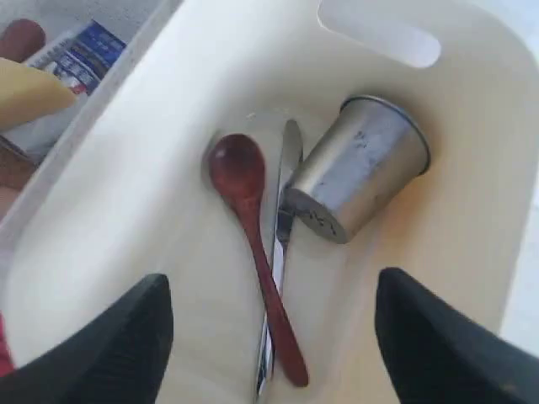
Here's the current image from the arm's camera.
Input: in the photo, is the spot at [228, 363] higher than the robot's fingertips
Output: No.
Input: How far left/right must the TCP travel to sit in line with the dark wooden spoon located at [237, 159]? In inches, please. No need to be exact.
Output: Left: 1 in.
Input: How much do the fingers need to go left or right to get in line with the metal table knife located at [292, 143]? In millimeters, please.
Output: Right: 21 mm.
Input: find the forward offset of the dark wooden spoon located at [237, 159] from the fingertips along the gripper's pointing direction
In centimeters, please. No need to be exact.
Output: 19 cm.
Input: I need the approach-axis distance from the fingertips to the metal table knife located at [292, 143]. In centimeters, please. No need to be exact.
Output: 22 cm.
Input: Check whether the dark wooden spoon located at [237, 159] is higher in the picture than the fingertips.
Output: Yes.
